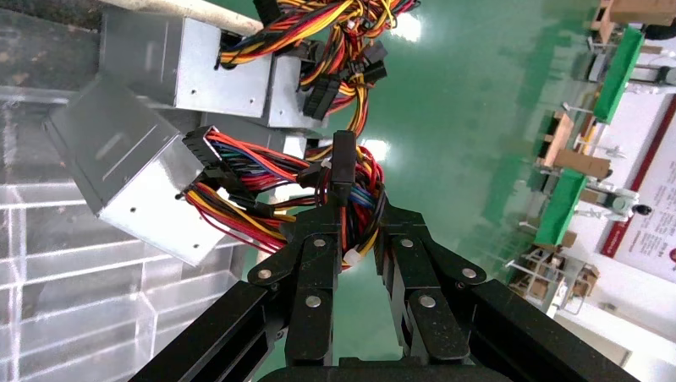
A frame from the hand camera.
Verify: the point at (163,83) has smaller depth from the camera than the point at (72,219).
yep
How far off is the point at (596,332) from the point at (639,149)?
226 centimeters
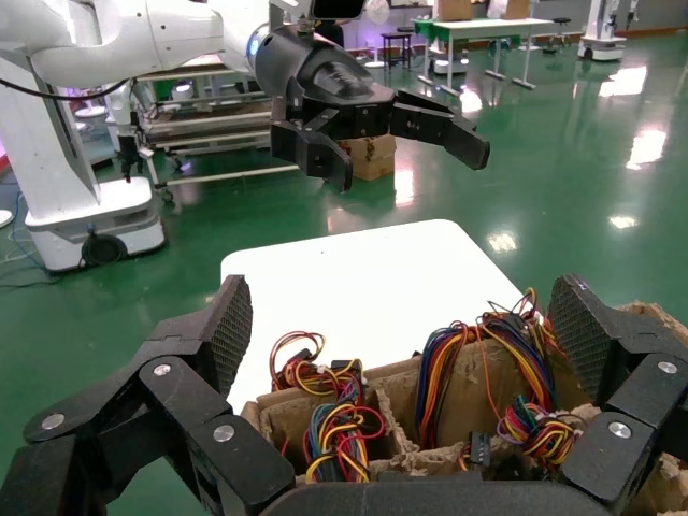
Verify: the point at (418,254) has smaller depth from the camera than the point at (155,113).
yep
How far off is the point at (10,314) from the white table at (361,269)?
161 centimeters
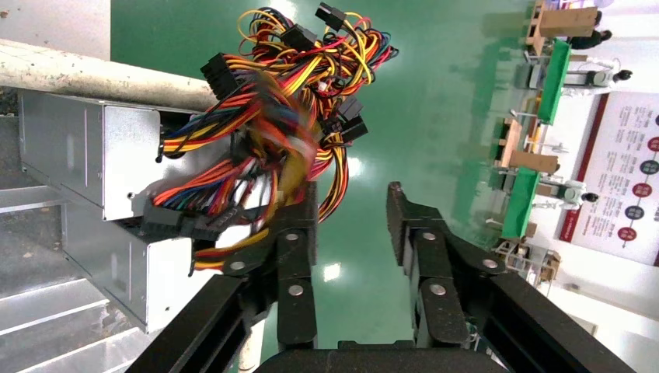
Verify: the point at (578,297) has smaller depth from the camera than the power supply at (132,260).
nope
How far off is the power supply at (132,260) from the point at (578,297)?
556 centimeters
